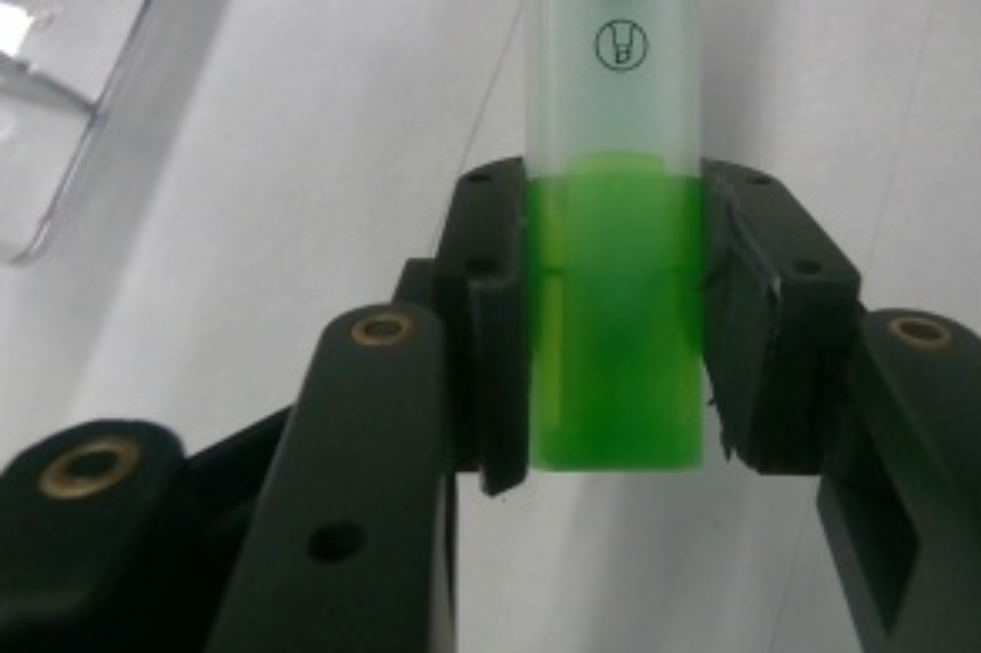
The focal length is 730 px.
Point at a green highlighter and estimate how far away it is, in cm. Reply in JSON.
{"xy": [614, 142], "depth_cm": 9.0}
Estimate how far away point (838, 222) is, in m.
0.155
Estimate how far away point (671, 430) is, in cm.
9.2
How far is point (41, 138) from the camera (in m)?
0.187
